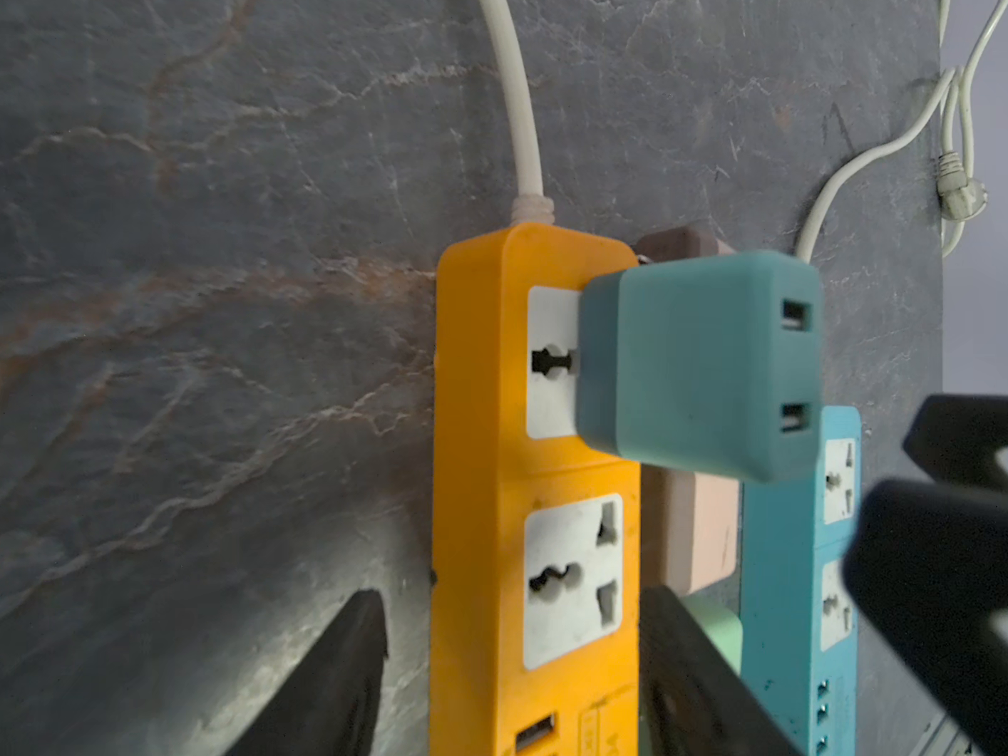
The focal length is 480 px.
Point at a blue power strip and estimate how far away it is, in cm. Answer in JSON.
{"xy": [800, 679], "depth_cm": 20.0}
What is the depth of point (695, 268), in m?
0.096
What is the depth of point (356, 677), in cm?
8.3
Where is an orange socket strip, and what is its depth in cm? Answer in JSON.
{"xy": [515, 720], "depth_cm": 10.8}
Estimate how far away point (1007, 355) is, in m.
0.435
